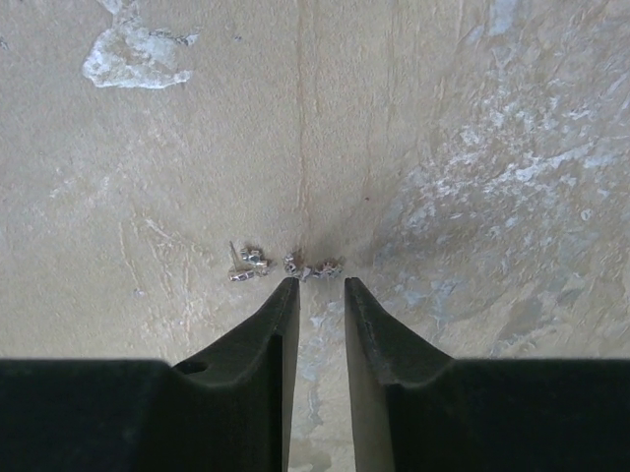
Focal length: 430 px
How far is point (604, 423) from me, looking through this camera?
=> Close to 3.0 cm.
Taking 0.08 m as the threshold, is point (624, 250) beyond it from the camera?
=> yes
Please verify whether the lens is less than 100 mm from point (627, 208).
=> no
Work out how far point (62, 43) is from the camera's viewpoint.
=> Looks like 13.3 cm.
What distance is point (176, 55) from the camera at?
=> It's about 13.3 cm away.
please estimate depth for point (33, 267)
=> It's 16.5 cm away.
